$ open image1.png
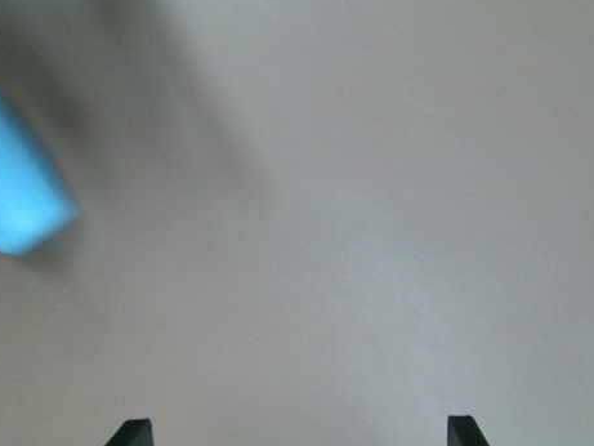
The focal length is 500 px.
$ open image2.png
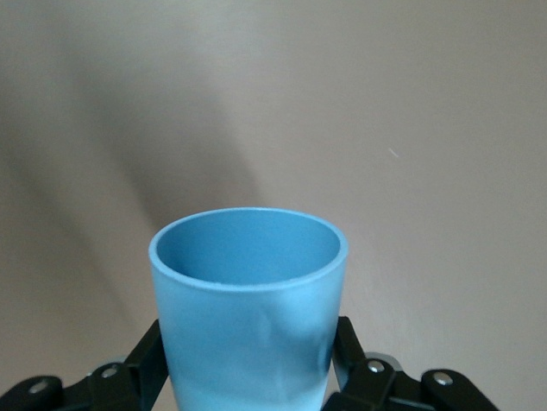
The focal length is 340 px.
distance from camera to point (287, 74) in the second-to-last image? 382 mm
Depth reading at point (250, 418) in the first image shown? 417 mm
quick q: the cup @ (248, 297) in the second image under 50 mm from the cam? No
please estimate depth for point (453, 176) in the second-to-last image 400 mm
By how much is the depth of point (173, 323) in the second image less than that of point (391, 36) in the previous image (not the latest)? 270 mm
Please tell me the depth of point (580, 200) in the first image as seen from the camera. 407 mm
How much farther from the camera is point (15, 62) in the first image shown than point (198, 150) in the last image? 83 mm
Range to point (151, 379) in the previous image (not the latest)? 409 mm
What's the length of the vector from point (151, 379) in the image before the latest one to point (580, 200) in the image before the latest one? 388 mm
